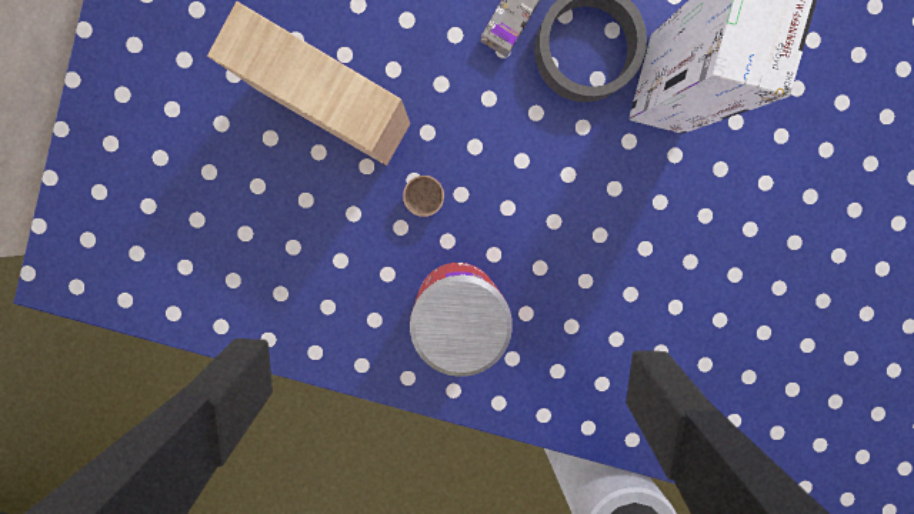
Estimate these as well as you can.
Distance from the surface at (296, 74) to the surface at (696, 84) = 274 millimetres
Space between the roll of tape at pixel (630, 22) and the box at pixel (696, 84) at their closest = 8 millimetres
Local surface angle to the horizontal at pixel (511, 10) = 0°
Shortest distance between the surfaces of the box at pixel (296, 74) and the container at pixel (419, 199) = 26 millimetres
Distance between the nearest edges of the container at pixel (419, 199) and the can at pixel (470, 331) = 46 millimetres
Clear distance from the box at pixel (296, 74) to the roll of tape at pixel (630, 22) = 125 millimetres
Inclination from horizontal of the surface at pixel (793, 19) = 0°
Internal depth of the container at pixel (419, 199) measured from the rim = 18 millimetres
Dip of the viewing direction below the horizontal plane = 85°
